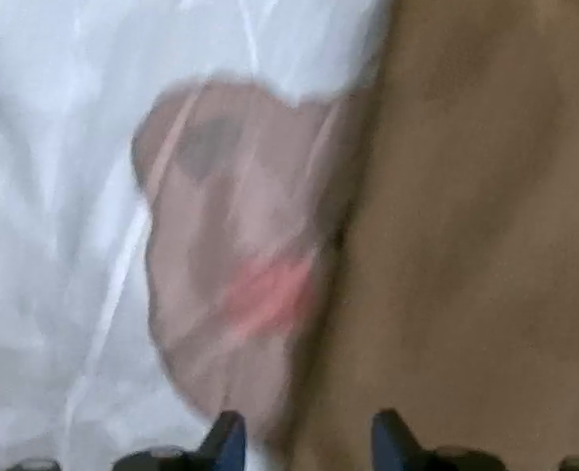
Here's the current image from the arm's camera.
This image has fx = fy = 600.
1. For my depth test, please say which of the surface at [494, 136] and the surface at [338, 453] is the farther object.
the surface at [494, 136]
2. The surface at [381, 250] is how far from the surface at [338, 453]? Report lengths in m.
roughly 0.089 m
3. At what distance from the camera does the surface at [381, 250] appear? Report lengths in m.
roughly 0.257 m
